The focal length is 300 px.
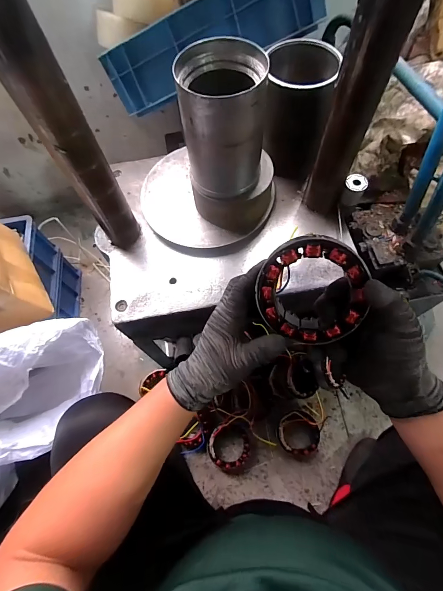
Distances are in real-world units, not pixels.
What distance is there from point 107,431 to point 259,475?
1.938 feet

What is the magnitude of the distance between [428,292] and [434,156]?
0.332 metres

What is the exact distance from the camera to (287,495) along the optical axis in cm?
78.8

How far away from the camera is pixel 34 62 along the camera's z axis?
31.1cm

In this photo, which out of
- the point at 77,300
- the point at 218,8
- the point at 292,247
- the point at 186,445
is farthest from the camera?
the point at 77,300

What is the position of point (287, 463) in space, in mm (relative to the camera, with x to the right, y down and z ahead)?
(174, 444, 802)

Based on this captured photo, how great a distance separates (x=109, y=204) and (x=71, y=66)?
0.618 m

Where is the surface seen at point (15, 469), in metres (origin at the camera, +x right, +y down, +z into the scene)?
(-0.473, 0.400, 0.697)

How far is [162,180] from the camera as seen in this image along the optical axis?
62.6 centimetres

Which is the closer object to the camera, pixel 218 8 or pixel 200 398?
pixel 200 398

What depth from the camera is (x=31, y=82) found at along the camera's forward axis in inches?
12.71

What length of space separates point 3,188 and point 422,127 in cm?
134.2

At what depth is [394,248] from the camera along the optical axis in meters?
0.656

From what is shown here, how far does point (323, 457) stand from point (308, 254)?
0.718 meters

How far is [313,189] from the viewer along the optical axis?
572 millimetres

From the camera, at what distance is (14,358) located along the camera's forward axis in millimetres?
570

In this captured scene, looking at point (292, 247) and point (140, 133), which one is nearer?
point (292, 247)

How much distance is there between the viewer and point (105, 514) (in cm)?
32.1

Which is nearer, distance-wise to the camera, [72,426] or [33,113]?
[33,113]

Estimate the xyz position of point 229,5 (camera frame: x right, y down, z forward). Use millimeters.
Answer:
(14, -520, 545)

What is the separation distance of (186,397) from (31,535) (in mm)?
203

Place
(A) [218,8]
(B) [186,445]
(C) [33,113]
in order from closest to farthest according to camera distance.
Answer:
(C) [33,113] < (A) [218,8] < (B) [186,445]

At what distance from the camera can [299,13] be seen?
21.70 inches
